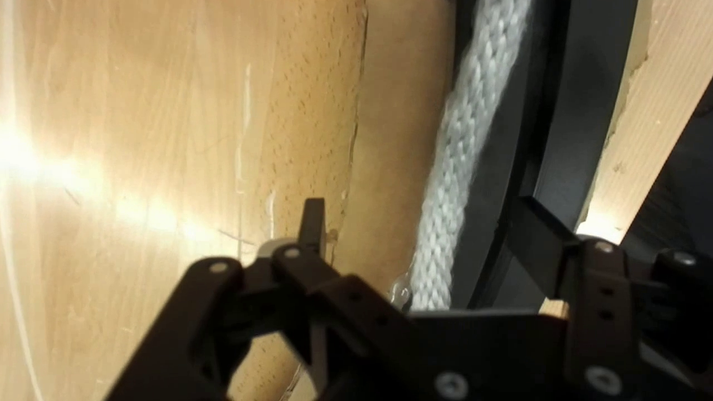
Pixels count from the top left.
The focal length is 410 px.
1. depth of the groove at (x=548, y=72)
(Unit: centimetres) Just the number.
16
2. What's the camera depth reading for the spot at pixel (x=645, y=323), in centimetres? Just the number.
12
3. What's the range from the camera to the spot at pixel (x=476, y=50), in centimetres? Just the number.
14
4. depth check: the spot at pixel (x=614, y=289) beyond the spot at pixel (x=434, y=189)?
no
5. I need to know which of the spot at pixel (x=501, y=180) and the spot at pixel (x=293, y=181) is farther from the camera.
spot at pixel (x=293, y=181)
